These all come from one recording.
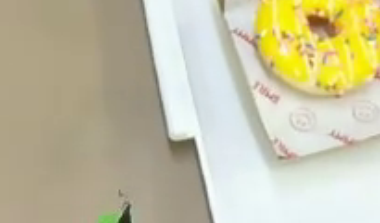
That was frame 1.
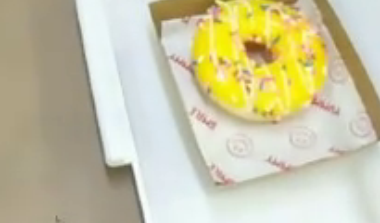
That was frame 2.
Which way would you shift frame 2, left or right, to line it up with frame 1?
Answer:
right
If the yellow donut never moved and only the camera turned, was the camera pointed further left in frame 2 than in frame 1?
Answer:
no
